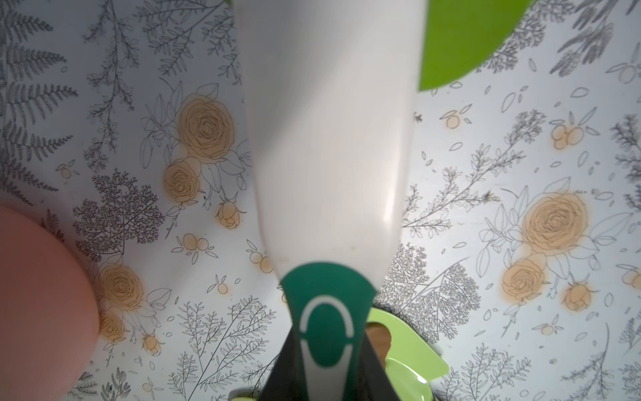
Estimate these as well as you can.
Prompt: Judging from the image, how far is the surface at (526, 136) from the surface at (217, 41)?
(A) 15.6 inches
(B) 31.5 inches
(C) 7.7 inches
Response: C

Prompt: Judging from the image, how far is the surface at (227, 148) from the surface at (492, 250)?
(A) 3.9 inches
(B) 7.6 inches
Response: B

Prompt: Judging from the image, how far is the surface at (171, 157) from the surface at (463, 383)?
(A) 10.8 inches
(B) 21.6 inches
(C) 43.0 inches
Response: A

